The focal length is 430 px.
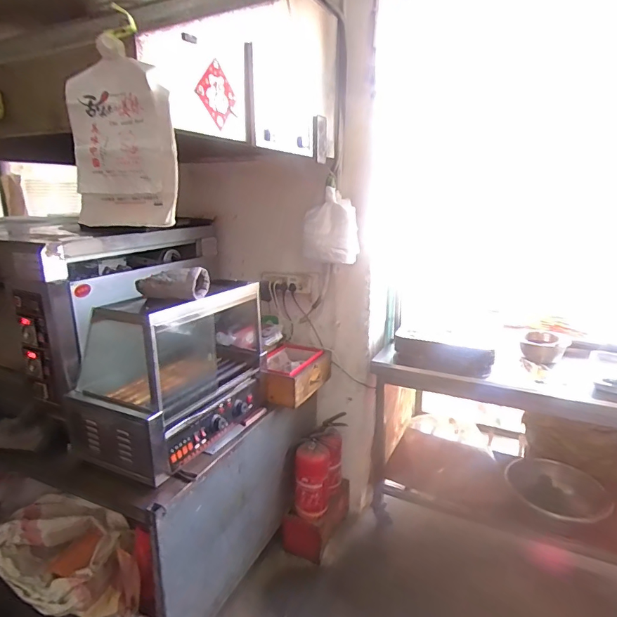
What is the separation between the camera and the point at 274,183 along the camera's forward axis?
1946 millimetres

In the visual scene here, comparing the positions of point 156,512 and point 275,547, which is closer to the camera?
point 156,512

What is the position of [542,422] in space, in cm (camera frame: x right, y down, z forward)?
(108.9, 53.0, 200.4)

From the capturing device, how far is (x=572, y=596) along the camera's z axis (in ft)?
5.748

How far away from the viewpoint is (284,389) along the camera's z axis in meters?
1.597

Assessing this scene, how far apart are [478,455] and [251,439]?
120.4 cm

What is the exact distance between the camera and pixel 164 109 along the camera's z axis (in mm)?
831

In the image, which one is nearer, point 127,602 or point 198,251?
point 127,602

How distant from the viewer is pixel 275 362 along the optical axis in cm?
181.8

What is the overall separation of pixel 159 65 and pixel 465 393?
173.3cm

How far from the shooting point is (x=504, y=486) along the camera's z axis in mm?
2001

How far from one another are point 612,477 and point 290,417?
141.8 cm

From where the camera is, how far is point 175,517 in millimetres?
1161

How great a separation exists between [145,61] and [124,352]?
2.740 ft

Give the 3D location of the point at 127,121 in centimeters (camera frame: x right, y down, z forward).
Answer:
(-36.6, -37.7, 87.2)

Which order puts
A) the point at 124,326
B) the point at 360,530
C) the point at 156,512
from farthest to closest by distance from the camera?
the point at 360,530 > the point at 124,326 > the point at 156,512

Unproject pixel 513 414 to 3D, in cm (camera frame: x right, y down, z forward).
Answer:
(111.2, 57.4, 234.2)

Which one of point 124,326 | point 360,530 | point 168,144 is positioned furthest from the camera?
point 360,530

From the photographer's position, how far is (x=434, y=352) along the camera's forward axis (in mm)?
1825

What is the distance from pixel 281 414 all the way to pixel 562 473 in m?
1.203

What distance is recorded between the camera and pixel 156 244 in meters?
1.725

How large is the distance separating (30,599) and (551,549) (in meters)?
2.010
